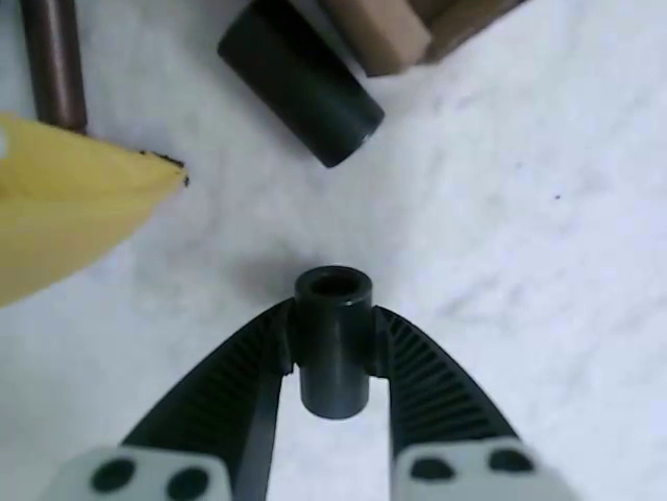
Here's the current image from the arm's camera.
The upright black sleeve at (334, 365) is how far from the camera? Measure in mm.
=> 110 millimetres
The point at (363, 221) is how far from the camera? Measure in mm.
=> 121 millimetres
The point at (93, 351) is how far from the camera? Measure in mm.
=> 127 millimetres
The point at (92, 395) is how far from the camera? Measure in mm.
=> 131 millimetres
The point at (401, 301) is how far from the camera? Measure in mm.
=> 130 millimetres
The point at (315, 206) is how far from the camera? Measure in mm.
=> 119 millimetres
